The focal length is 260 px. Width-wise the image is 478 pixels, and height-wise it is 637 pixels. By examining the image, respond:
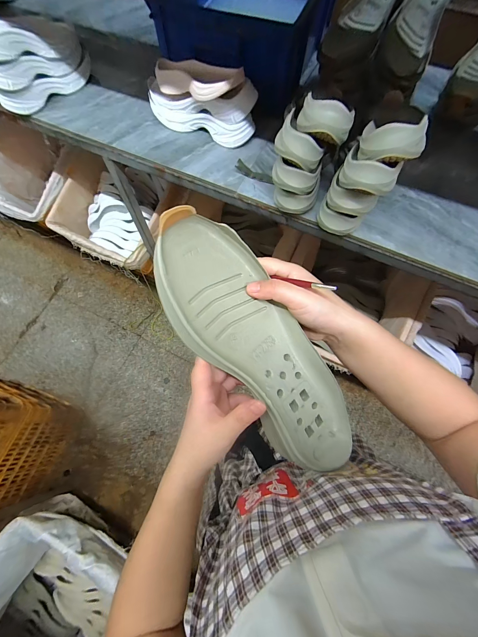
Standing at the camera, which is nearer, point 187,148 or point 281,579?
point 281,579

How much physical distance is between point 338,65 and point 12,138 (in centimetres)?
157.0

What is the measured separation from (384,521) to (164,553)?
0.714ft

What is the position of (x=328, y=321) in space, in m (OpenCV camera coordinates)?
(0.088, 0.003, 0.264)

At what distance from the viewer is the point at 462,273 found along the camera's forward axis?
0.540 meters

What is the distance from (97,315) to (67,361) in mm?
307

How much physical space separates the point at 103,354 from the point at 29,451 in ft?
1.753

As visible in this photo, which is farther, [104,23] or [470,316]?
[470,316]

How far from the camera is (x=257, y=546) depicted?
7.98 inches

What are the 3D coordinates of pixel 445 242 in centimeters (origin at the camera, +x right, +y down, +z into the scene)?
(42.5, -15.5, 57.0)

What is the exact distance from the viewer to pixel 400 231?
0.570 metres

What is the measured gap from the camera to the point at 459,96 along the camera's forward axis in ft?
2.088

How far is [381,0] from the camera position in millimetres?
660

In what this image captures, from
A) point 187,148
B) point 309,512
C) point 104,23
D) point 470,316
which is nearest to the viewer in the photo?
point 309,512

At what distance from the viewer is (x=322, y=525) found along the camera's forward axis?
0.651 feet

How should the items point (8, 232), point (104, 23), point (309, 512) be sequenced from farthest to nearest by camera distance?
point (8, 232) > point (104, 23) > point (309, 512)

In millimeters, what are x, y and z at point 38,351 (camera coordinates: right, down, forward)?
(-1159, 193, 1436)

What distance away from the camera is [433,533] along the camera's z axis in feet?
0.596

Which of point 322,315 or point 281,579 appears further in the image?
point 322,315

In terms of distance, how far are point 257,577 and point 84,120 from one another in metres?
0.991

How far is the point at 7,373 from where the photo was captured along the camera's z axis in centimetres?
141.3

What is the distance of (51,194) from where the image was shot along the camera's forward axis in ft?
3.863

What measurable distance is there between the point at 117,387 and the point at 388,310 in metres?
1.326
